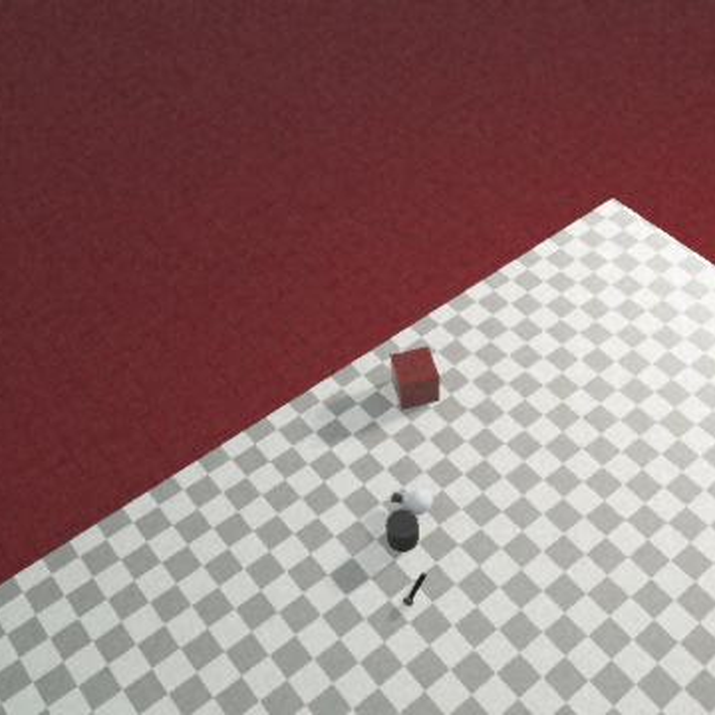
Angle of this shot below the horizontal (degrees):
50
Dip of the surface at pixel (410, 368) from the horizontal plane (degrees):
0
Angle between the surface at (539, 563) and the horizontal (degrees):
0
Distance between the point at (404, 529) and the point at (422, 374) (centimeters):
18
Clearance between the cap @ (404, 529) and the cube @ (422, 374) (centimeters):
14
